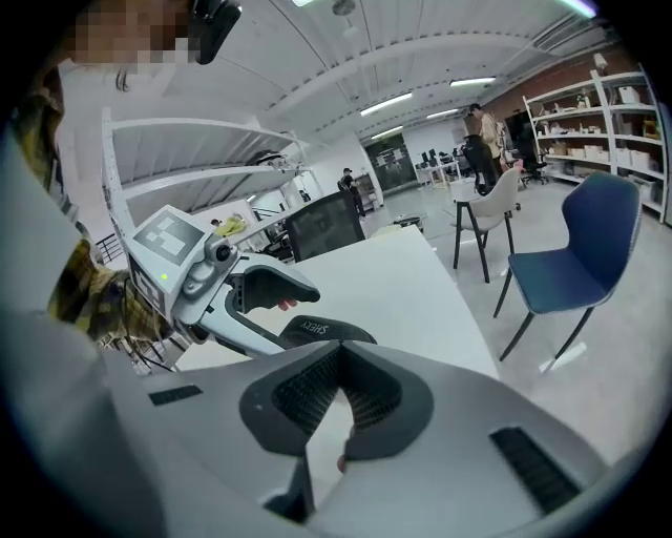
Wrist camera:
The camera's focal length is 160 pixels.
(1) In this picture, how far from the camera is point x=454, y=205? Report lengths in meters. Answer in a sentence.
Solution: Seen from the camera, point x=454, y=205 lies at a depth of 2.76 meters.
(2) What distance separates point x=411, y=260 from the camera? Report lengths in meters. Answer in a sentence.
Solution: Point x=411, y=260 is at a depth of 0.35 meters.
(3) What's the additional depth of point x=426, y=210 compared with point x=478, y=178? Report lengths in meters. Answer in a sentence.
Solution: How much farther point x=426, y=210 is than point x=478, y=178 from the camera: 1.46 meters.
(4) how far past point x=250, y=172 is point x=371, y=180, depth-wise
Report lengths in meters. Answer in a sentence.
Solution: Compared with point x=250, y=172, point x=371, y=180 is farther from the lens by 3.72 meters.
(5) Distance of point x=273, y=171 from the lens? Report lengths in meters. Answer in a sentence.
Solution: The depth of point x=273, y=171 is 1.31 meters.
